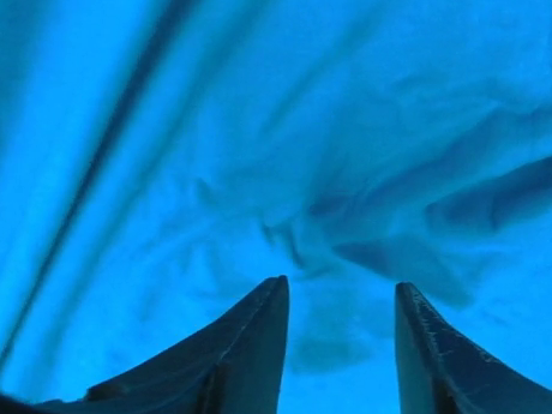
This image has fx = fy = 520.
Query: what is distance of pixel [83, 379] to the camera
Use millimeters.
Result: 209 mm
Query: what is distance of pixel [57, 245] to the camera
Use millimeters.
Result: 174 mm
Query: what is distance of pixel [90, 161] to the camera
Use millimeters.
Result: 156 mm
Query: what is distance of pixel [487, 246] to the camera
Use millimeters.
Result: 158 mm
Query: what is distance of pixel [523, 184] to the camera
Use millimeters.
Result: 145 mm
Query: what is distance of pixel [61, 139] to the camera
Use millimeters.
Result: 152 mm
